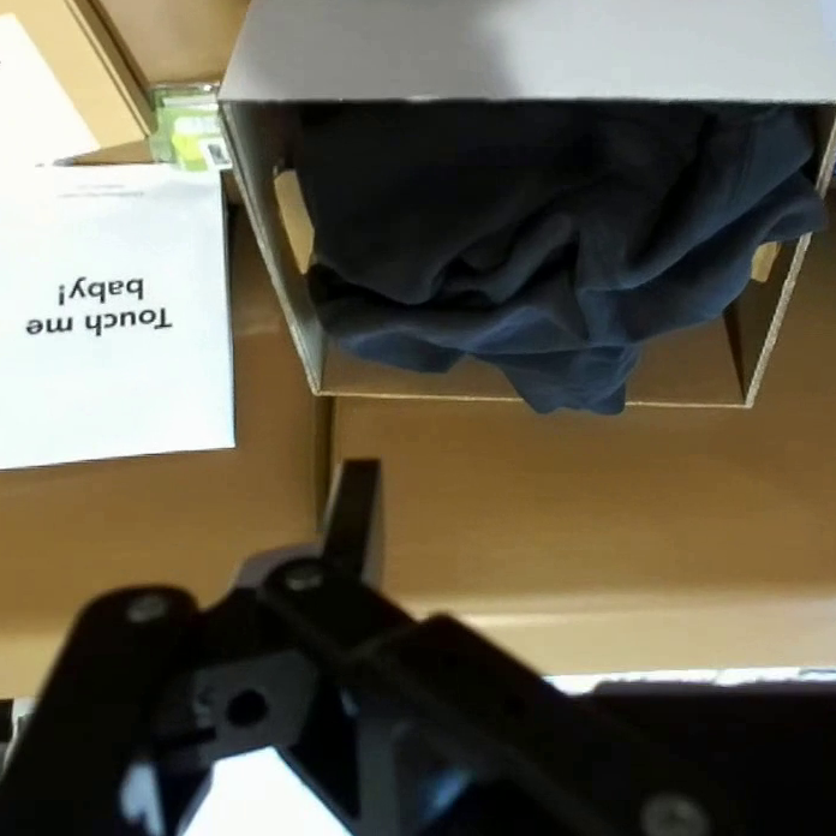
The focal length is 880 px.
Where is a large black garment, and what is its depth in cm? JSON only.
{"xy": [539, 230], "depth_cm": 55.0}
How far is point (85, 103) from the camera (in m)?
0.760
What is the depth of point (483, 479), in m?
0.788
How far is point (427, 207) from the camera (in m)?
0.584
